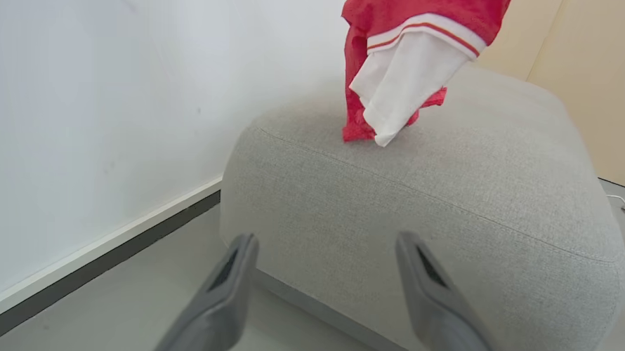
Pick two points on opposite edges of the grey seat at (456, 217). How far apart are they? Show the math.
Real span ~ 50.5 cm
Edge pixels: (266, 113), (620, 308)
Apparent span = sqrt((620 - 266)**2 + (308 - 113)**2) = 404 px
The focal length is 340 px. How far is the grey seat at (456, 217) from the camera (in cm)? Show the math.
Depth = focal length * real span / apparent span = 340 * 50.5 / 404 = 42.5 cm
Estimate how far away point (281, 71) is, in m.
0.87
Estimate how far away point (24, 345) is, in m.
0.49
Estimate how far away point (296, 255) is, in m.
0.50
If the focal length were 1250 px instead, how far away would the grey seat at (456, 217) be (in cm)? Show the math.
Depth = focal length * real span / apparent span = 1250 * 50.5 / 404 = 156.2 cm
